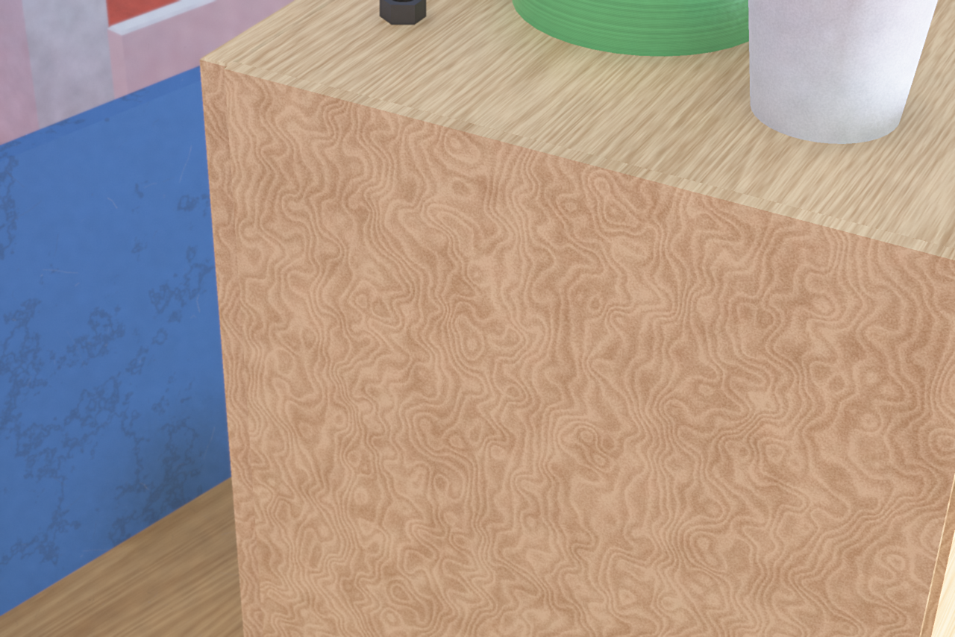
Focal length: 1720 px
Between pixel (196, 94) and pixel (821, 565), the object deeper in the scene is pixel (196, 94).
Relative to pixel (515, 549), pixel (154, 137) is further back by 55.6 cm.
Seen from the camera, pixel (419, 24) lies at a depth of 67.6 cm.
The Euclidean distance from pixel (515, 549) to pixel (356, 412) measures 8.4 cm.
The segment joining pixel (419, 24) and pixel (154, 137) has a length of 60.6 cm.
